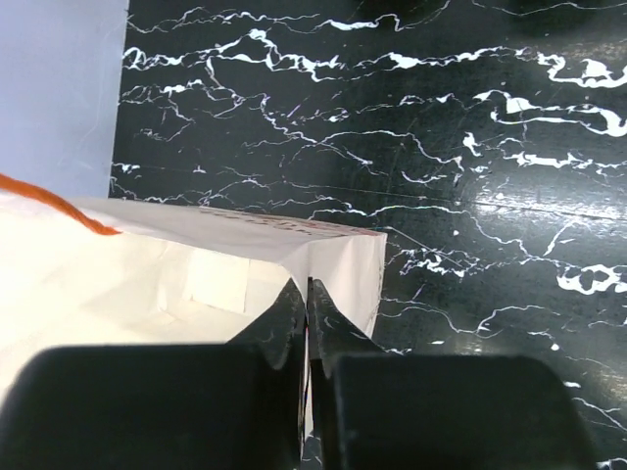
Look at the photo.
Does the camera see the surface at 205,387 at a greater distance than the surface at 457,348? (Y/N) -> N.
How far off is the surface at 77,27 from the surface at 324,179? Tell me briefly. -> ~320 millimeters
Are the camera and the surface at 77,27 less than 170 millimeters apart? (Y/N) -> N.
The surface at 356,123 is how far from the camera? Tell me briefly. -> 376 millimeters or so.
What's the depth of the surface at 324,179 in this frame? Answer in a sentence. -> The surface at 324,179 sits about 387 millimeters away.
